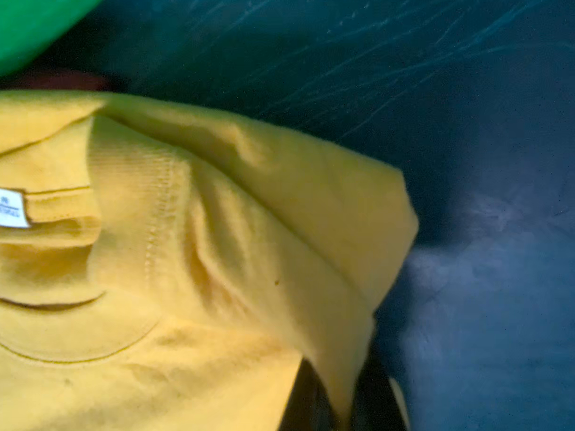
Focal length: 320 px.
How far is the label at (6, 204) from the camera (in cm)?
13.1
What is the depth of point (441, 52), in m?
0.099
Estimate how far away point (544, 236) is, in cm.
10.7
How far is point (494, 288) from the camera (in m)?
0.115
